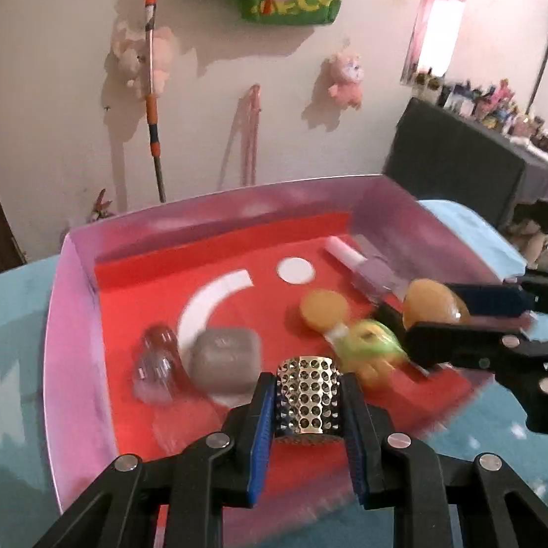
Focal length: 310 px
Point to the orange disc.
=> (324,308)
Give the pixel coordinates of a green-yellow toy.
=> (368,345)
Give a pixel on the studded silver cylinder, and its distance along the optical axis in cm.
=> (309,402), 10cm
